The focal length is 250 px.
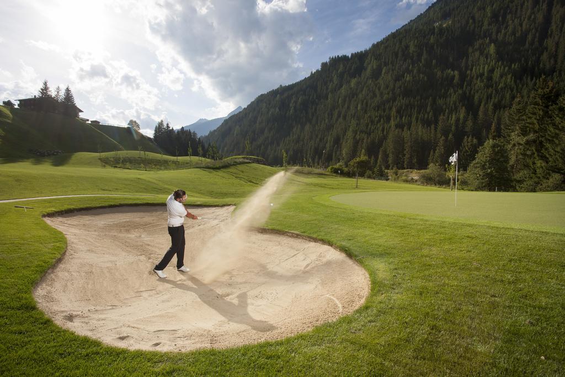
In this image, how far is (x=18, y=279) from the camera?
22.0 feet

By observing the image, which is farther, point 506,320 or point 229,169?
point 229,169

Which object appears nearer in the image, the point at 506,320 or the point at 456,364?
the point at 456,364

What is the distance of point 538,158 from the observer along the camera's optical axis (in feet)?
183

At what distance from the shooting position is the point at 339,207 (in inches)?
675

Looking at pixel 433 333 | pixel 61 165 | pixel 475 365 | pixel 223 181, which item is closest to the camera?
pixel 475 365

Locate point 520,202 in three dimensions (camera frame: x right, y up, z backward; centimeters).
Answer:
(1778, -107, -1848)

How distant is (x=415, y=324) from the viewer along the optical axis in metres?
5.09

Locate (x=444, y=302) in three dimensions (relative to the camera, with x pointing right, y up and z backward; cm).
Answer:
(382, -267, -582)

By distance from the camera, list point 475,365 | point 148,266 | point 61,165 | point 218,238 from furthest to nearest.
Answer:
1. point 61,165
2. point 218,238
3. point 148,266
4. point 475,365

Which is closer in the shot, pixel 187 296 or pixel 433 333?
pixel 433 333

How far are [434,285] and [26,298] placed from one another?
10.1m

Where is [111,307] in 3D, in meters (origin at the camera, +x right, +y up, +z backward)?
(-4.67, -3.26, -6.77)

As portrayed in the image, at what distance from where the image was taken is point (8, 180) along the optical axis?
27484mm

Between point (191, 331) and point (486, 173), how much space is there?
263ft

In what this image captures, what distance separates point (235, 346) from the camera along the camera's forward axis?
4.78 meters

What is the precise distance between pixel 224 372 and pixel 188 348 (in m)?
1.19

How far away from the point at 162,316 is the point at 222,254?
5019mm

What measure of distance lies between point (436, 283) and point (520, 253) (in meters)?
3.68

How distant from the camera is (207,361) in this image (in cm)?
421

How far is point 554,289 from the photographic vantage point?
6.08 m

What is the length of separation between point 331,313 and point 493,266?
17.2ft

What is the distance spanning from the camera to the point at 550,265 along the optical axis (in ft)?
23.4
